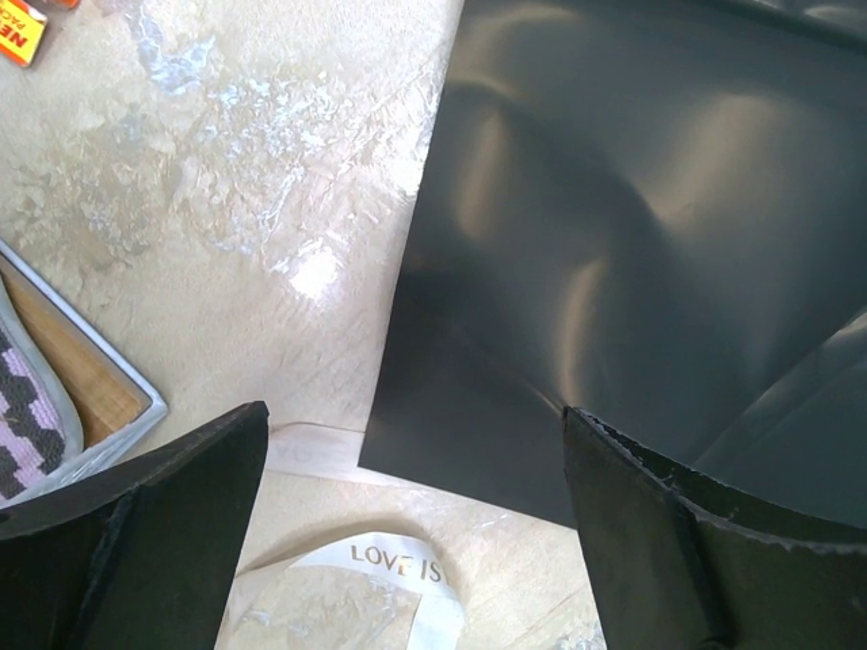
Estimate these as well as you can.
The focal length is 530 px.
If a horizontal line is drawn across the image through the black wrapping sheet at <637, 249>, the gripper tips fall below it.
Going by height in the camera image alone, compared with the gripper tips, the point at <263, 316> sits higher.
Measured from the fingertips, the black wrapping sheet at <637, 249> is 156 mm away.
